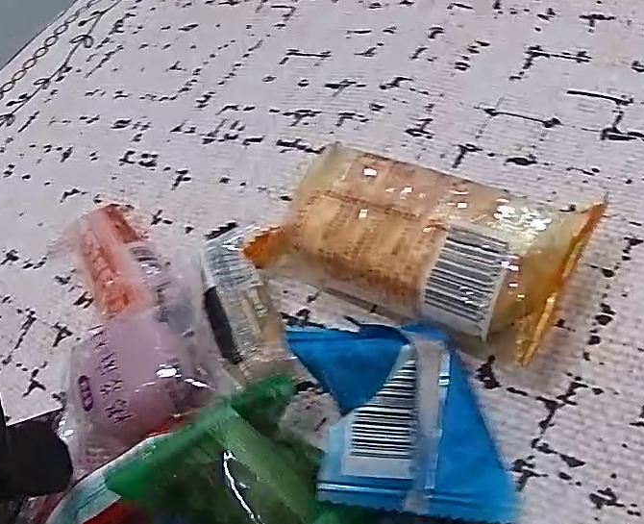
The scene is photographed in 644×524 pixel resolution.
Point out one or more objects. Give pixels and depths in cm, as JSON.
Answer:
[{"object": "blue packet", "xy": [407, 427], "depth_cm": 14.7}, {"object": "small green packet", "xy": [261, 513], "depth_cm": 14.0}, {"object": "cracker packet", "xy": [425, 245], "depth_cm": 18.0}, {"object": "purple packet", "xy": [136, 378], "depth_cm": 19.3}]

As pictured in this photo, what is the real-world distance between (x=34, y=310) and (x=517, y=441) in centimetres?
18.7

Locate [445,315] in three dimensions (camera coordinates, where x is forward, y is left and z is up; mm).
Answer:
(173, -30, -13)

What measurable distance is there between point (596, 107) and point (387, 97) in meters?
0.076

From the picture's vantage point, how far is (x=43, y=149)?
0.339 m

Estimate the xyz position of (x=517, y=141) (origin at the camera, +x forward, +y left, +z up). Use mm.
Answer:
(226, -63, 40)

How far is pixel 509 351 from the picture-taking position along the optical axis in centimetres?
17.2

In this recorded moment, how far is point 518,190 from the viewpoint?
21.1 cm

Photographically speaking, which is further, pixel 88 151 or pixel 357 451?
pixel 88 151

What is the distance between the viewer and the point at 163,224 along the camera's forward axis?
0.265 metres

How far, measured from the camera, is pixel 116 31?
396 mm

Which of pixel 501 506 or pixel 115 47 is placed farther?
pixel 115 47

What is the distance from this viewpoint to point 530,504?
143 millimetres

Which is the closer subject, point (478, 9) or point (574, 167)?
point (574, 167)

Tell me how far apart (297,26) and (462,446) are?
0.228 metres

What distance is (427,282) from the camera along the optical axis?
0.576 ft

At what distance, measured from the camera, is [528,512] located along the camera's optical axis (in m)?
0.142

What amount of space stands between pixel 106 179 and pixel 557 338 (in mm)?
204
